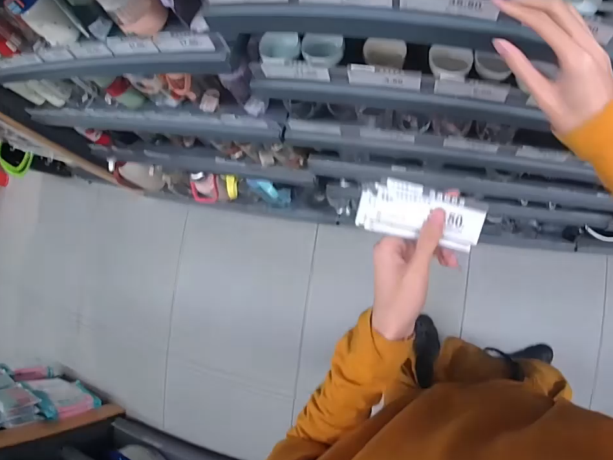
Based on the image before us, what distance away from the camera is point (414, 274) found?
0.333 metres

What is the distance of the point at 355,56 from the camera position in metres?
0.522

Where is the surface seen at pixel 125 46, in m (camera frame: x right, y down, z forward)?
(-0.300, -0.269, 0.529)

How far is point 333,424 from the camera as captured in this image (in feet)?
1.294

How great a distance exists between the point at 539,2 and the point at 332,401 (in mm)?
420

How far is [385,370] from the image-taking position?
14.09 inches

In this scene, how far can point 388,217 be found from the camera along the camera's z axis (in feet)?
1.134

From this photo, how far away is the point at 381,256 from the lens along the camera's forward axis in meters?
0.351

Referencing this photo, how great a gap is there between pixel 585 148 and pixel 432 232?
0.152 metres

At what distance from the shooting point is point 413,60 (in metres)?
0.489

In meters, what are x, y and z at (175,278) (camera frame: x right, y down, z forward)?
(-0.595, 0.222, 1.716)

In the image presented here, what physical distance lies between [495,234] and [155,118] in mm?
1134

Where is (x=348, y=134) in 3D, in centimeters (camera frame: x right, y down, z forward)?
(7.7, -17.9, 72.7)

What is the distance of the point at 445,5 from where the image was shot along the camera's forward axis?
1.063ft

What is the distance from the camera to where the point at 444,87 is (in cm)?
48.3

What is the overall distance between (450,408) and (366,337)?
12.5 centimetres
